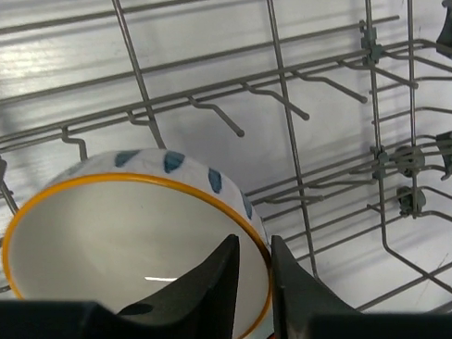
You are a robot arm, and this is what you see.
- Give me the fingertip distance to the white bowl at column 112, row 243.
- I estimate 8.1 cm.
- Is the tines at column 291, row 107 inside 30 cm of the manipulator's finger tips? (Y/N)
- Y.
